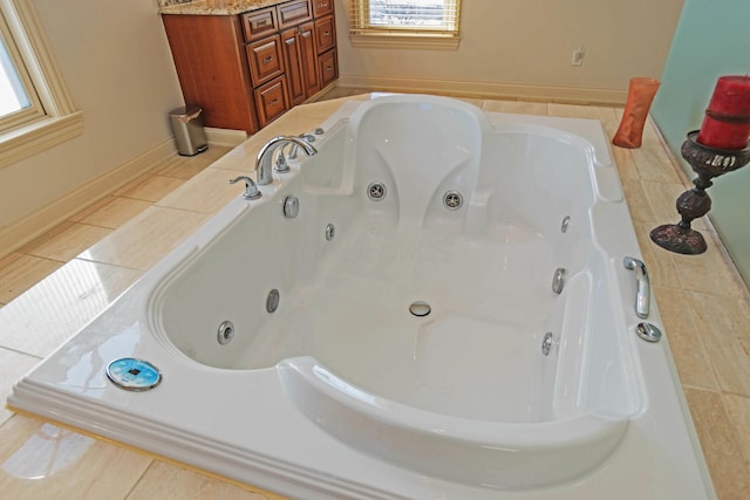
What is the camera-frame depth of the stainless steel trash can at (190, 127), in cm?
315.4
